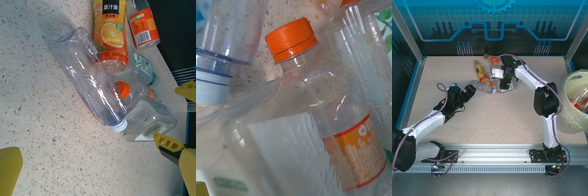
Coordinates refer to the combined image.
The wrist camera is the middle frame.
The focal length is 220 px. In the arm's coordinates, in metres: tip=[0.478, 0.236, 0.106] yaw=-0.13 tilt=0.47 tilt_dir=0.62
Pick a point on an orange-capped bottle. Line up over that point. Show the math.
Orange-capped bottle: pixel (341, 102)
Where the gripper would land: (310, 185)
Offset right in the image ≈ 0.030 m
Offset up in the image ≈ 0.033 m
Image right, in the arm's axes = (cos(yaw), sin(yaw)) = (cos(-0.13), sin(-0.13)) = (0.992, -0.130)
Image up, in the arm's axes = (-sin(yaw), cos(yaw)) = (0.130, 0.992)
Move = offset right × image right + offset up × image up = 0.030 × (0.992, -0.130) + 0.033 × (0.130, 0.992) = (0.034, 0.029) m
New position = tip + move = (0.478, 0.236) + (0.034, 0.029) = (0.512, 0.265) m
Length of the move = √(0.034² + 0.029²) = 0.045 m
Lined up to begin with (within 0.02 m)? 0.045 ≥ 0.02, so no
